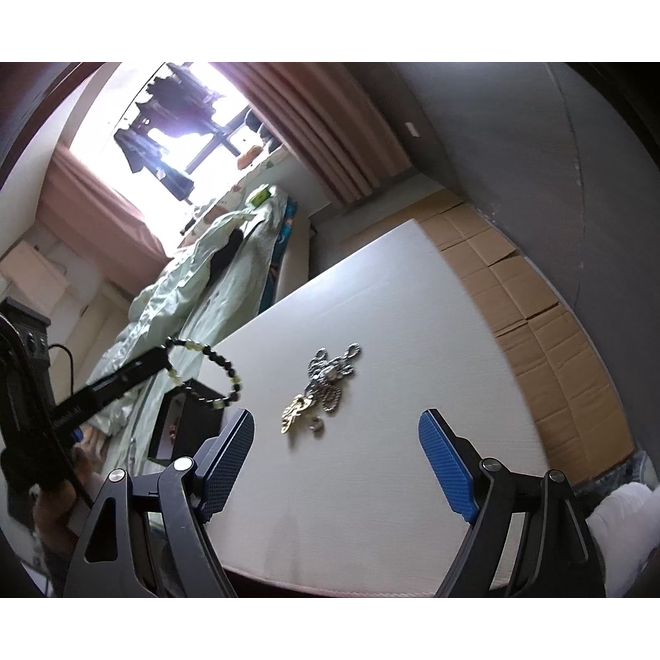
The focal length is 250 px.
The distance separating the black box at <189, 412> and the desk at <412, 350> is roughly 26.4 centimeters.
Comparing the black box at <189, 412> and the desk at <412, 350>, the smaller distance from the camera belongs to the desk.
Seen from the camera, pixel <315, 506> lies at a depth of 16.6 centimeters.
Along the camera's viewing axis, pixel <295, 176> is 141.2 centimeters out.
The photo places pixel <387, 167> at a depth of 129.4 centimeters.
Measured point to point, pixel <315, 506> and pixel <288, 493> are 3.2 centimeters apart.
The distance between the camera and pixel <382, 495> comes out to 14.3 centimeters.
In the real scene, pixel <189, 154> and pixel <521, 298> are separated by 303.9 centimeters, point to point.
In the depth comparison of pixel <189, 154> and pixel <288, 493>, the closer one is pixel <288, 493>.
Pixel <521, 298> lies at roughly 56.7 centimeters from the camera.
